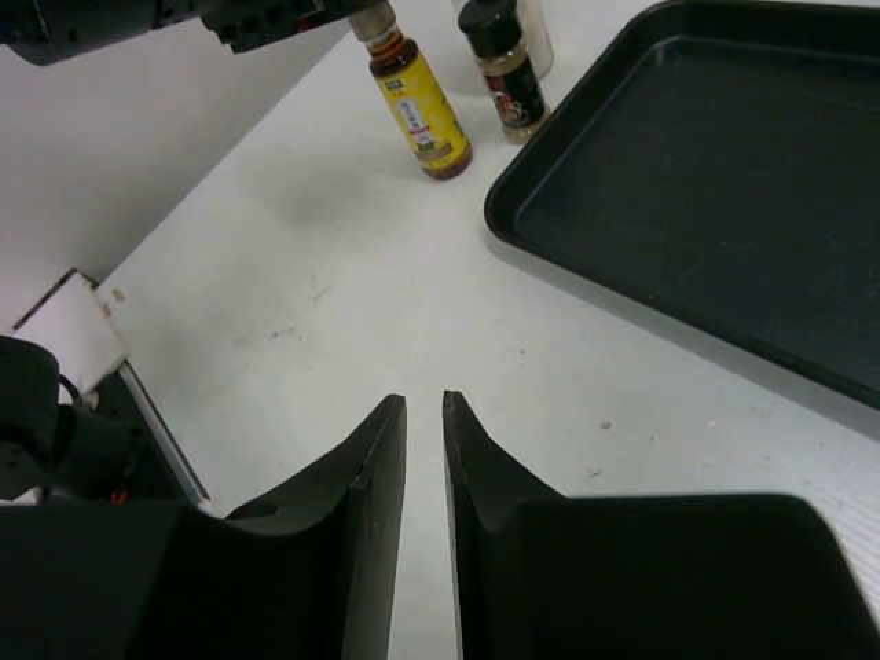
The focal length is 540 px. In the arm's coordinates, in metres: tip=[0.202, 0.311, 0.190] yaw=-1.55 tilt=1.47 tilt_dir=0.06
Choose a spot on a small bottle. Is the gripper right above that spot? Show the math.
Small bottle: at (414, 95)
Where the gripper would land: (565, 538)
Error right in the image ≈ -0.046 m
Error up in the image ≈ 0.285 m
Image right, in the arm's axes = (cos(yaw), sin(yaw)) = (cos(-1.55), sin(-1.55)) = (0.021, -1.000)
Image up, in the arm's axes = (-sin(yaw), cos(yaw)) = (1.000, 0.021)
Move = error right · image right + error up · image up = -0.046 · (0.021, -1.000) + 0.285 · (1.000, 0.021) = (0.284, 0.052) m
Goal = tip + move = (0.202, 0.311) + (0.284, 0.052) = (0.486, 0.363) m
Length of the move = √(0.284² + 0.052²) = 0.289 m
Lined up (within 0.02 m)? 0.289 ≥ 0.02, so no
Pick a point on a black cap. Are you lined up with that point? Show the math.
Black cap: at (490, 24)
Where the gripper would land: (565, 538)
Error right in the image ≈ 0.018 m (as if seen from straight overhead; perspective puts the point's pixel left of the landing spot)
Error up in the image ≈ 0.291 m
Image right, in the arm's axes = (cos(yaw), sin(yaw)) = (cos(-1.55), sin(-1.55)) = (0.021, -1.000)
Image up, in the arm's axes = (-sin(yaw), cos(yaw)) = (1.000, 0.021)
Move = error right · image right + error up · image up = 0.018 · (0.021, -1.000) + 0.291 · (1.000, 0.021) = (0.291, -0.012) m
Goal = tip + move = (0.202, 0.311) + (0.291, -0.012) = (0.493, 0.299) m
Length of the move = √(0.291² + (-0.012)²) = 0.291 m
Lined up (within 0.02 m)? 0.291 ≥ 0.02, so no
